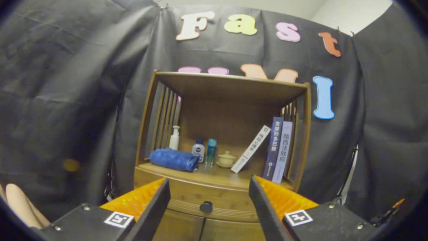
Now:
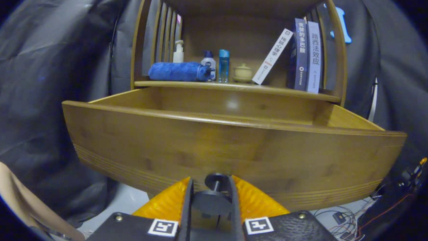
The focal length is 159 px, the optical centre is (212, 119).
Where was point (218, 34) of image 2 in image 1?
[211, 119]
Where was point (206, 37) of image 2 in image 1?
[200, 120]
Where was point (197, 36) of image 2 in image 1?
[193, 118]
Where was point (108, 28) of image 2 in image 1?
[117, 92]
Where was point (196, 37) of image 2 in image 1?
[192, 119]
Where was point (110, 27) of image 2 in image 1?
[119, 91]
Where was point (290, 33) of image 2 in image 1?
[268, 130]
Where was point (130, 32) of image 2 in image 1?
[136, 103]
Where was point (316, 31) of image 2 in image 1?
[288, 131]
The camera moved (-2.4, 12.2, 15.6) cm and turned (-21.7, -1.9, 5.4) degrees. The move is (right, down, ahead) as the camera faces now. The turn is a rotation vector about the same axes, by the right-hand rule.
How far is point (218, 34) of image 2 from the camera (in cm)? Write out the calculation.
Same point in image 1: (211, 119)
Lens distortion: too large to triangulate
Depth by eye ≈ 59.1 cm
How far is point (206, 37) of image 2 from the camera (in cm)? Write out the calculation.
Same point in image 1: (200, 120)
Lens distortion: too large to triangulate
Depth by eye ≈ 60.2 cm
